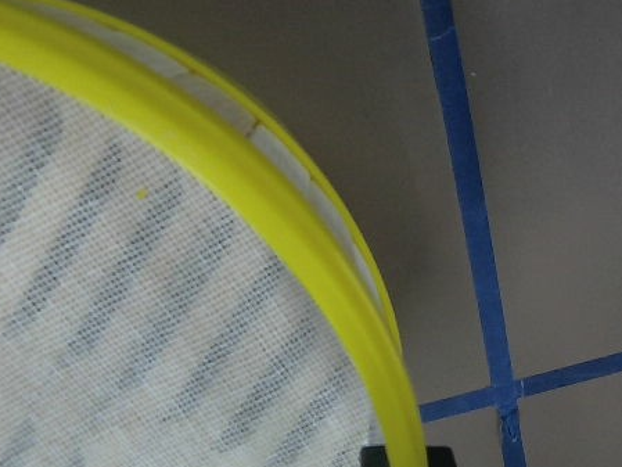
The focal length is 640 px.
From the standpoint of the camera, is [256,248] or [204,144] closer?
[204,144]

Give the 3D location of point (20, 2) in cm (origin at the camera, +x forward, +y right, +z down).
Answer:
(10.0, -4.3, -3.4)

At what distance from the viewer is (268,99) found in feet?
0.746

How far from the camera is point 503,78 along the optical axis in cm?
22.7

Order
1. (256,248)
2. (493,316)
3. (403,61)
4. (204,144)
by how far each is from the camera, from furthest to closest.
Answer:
(493,316) > (403,61) > (256,248) > (204,144)

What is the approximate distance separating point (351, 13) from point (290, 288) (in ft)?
0.375

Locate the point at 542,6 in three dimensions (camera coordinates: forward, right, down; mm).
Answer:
(218, 79, -78)

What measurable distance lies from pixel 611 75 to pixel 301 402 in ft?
0.539

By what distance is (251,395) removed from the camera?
15.7 centimetres

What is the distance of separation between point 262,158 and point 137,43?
0.095 ft

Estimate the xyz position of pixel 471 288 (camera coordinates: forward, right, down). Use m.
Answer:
(0.257, 0.065, 0.022)

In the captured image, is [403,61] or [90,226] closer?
[90,226]

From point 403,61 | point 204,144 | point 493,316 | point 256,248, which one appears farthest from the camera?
point 493,316

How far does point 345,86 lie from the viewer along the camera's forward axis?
226 mm

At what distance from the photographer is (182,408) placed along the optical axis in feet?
0.522

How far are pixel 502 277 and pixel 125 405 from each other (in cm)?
15.7

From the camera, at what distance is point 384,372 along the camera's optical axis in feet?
0.380

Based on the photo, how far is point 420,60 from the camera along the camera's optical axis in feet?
0.734

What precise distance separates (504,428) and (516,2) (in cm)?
18.0

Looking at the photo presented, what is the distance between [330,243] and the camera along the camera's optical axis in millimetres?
109

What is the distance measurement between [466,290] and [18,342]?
6.55 inches

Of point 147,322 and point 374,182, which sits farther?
point 374,182

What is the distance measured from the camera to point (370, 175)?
0.238 m
